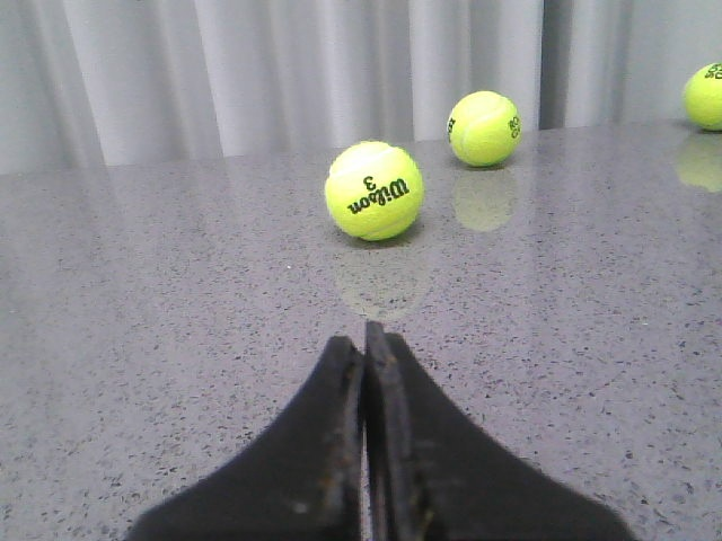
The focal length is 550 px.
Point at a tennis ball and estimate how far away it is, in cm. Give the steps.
Pixel: (375, 183)
Edge pixels: (360, 237), (388, 144)
Size in pixels = √((388 - 360)² + (237 - 144)²) = 97 px
Actual size ≈ 6.6 cm
Distance = focal length × actual size / size in pixels = 550 × 6.6 / 97 = 37.4 cm
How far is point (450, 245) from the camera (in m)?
0.38
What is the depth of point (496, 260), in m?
0.34
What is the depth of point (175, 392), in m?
0.26
